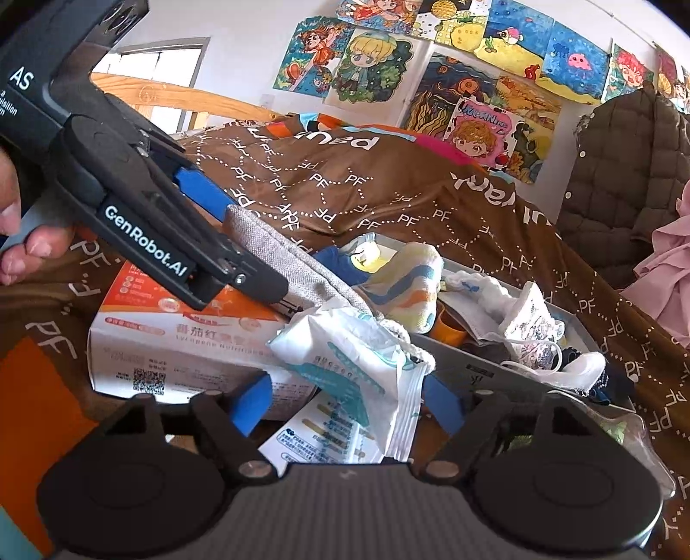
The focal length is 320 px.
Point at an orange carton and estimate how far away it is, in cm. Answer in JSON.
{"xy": [149, 343], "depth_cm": 13.2}
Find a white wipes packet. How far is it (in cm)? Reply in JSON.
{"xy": [334, 345], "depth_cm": 14.8}
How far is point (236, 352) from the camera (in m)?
0.158
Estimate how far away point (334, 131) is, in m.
0.723
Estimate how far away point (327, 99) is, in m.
1.058
